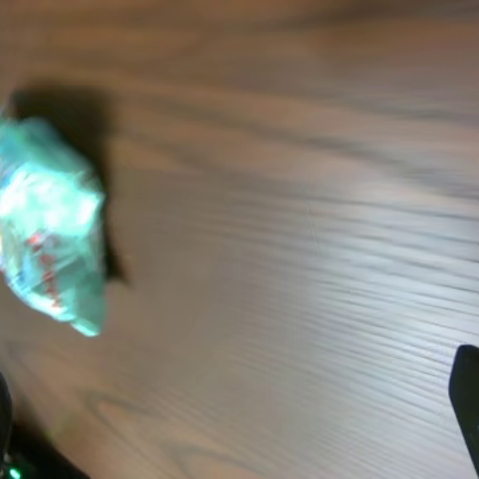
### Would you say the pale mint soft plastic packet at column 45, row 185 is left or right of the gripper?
left

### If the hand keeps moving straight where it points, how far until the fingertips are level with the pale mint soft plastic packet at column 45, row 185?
11.4 centimeters

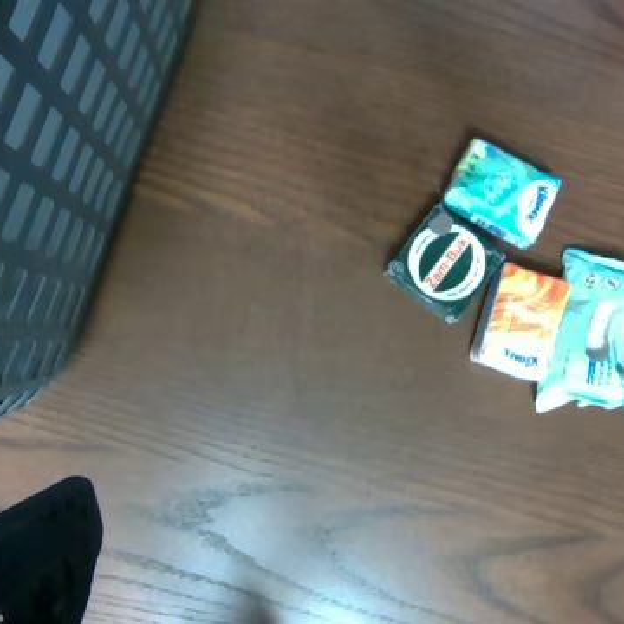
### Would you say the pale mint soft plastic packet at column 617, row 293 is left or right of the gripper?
right

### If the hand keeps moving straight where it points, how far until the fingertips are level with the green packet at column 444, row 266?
30.3 centimeters

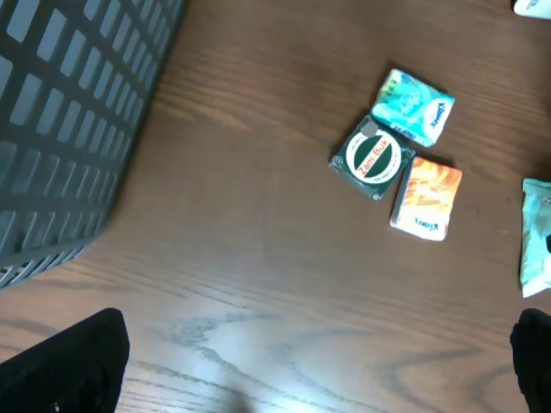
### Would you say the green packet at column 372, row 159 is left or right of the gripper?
right

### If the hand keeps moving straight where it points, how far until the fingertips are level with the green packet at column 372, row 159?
30.3 centimeters

